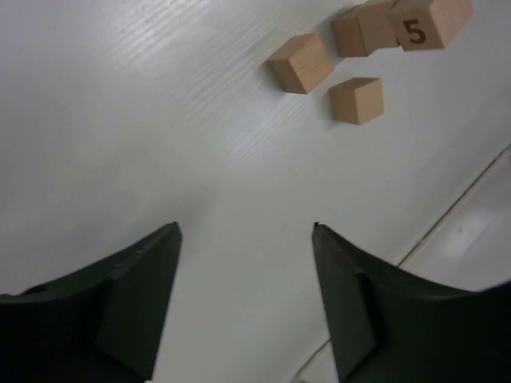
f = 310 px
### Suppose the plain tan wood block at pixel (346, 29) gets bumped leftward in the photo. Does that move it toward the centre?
Yes

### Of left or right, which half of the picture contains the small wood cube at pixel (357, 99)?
Right

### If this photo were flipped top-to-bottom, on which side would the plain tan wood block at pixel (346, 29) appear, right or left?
Right

